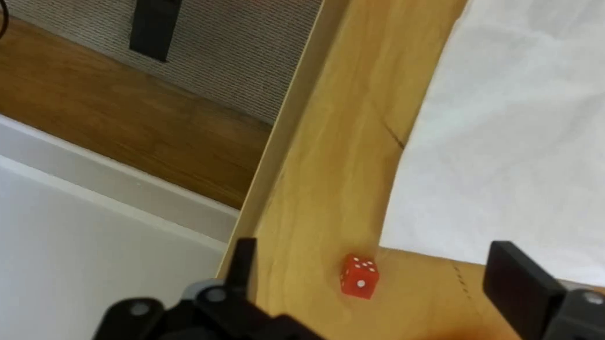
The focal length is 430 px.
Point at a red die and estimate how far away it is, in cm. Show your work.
Position in the image: (359, 277)
Edges: (354, 297), (363, 257)
Size in pixels = sqrt((363 - 354)**2 + (297 - 257)**2) = 41 px
Real size ~ 2.0 cm
Depth = focal length * real size / size in pixels = 430 * 2.0 / 41 = 21.0 cm
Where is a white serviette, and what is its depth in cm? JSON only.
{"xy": [525, 151], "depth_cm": 19.7}
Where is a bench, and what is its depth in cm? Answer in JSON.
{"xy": [331, 179], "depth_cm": 20.6}
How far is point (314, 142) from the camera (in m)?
0.200
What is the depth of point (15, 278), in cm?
71.3
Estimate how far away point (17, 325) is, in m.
0.671
